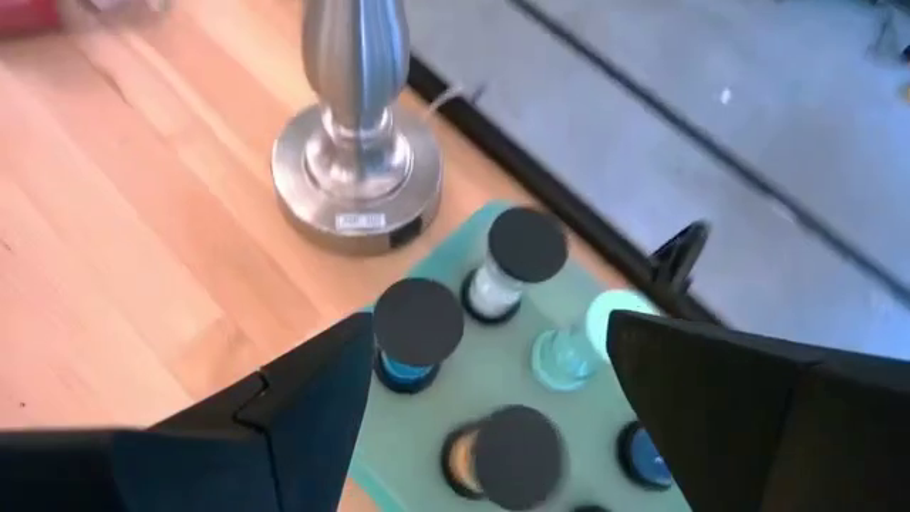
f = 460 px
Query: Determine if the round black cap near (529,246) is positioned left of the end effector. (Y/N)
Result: N.
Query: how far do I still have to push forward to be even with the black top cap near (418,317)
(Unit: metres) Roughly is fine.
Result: Approx. 0.11 metres.
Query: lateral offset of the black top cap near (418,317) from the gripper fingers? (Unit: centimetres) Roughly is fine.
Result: I'd say 3 centimetres to the left.
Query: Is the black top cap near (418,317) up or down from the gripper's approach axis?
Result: In the gripper's frame, the vertical direction toward the black top cap near (418,317) is down.
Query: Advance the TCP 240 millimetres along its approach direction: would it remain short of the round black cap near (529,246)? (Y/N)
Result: N.
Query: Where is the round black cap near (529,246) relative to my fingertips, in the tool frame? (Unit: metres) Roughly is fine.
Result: It's 0.03 metres to the right, 0.03 metres down and 0.15 metres forward in the gripper's frame.
